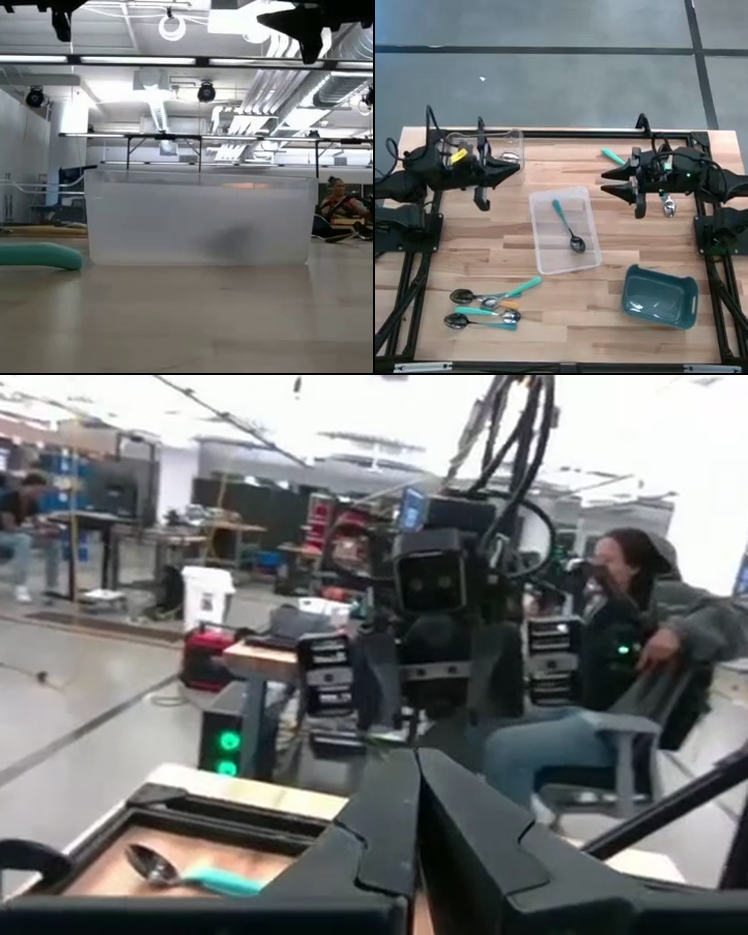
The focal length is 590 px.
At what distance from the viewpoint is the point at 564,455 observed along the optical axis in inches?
188.86

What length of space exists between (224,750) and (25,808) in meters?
0.86

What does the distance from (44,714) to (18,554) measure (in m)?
2.46

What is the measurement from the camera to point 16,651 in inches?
166.21

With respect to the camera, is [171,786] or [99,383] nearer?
[171,786]

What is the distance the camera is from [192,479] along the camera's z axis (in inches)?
200.93

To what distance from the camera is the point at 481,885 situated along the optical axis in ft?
0.22

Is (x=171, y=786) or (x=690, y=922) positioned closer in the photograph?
(x=690, y=922)

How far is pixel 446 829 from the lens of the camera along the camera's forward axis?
7.9 cm

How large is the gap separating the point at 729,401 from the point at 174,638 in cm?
485.0

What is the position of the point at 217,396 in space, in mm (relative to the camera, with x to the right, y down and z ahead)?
(-1276, -2106, 4819)

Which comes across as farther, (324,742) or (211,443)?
(211,443)

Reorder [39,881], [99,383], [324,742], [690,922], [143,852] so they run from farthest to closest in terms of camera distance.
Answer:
[99,383], [324,742], [143,852], [39,881], [690,922]

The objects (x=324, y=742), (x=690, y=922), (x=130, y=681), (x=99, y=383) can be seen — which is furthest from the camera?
(x=99, y=383)

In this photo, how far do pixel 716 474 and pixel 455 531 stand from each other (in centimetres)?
527.1

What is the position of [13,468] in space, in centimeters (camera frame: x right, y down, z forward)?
(-296.8, -153.4, 480.9)

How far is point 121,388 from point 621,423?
4030mm

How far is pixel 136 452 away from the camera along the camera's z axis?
5.02 meters

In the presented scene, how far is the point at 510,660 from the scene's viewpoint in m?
0.36

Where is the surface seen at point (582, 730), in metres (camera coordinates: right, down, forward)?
(0.581, 0.211, 1.642)

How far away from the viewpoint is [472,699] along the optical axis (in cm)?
32.1

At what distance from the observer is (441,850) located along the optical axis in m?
0.08

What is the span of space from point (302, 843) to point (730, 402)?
17.289 feet
